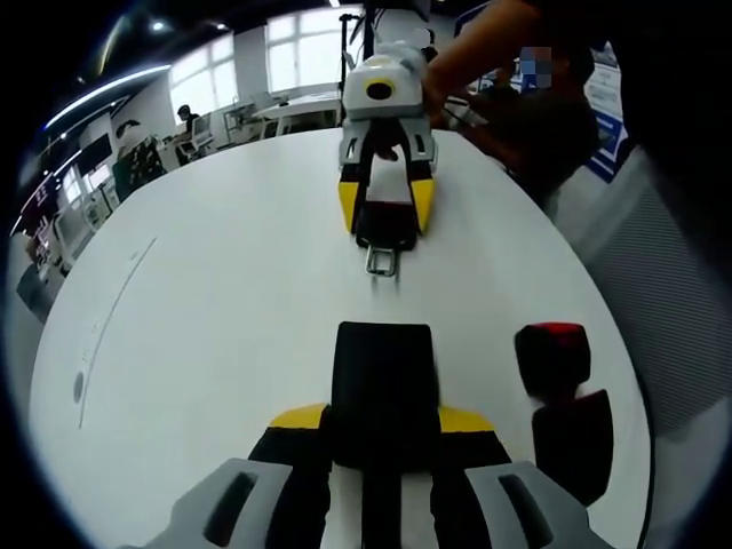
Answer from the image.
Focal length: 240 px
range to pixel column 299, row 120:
65.9 inches
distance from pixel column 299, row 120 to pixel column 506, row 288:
89.9 inches
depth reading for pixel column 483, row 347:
5.7 inches
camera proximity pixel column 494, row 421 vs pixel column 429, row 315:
Pixel column 494, row 421
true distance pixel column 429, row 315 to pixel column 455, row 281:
1.5 inches
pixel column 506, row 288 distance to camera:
6.9 inches
